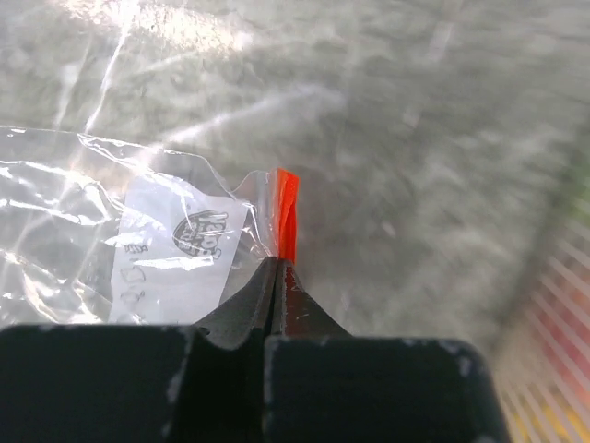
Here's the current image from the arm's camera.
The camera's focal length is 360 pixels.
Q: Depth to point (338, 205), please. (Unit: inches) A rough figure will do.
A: About 7 in.
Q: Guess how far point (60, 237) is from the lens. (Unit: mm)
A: Estimated at 170 mm.
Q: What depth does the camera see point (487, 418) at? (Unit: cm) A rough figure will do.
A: 3 cm, roughly.
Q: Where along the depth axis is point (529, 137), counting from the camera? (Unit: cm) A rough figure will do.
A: The camera is 18 cm from point (529, 137).
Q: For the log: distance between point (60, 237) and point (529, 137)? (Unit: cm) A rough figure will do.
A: ~23 cm
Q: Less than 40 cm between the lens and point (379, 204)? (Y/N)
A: Y
